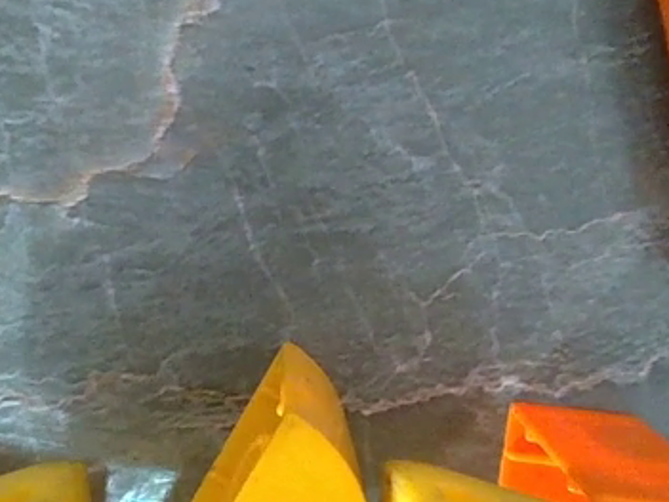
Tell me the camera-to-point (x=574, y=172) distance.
115 mm.
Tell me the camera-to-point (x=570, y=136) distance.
115 mm.
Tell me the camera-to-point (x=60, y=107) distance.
108 mm.
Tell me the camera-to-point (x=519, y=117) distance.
114 mm.
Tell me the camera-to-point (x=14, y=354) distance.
113 mm.
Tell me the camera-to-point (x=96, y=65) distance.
108 mm.
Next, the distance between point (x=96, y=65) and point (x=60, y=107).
9 mm.
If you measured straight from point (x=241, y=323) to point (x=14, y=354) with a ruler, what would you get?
37 mm.
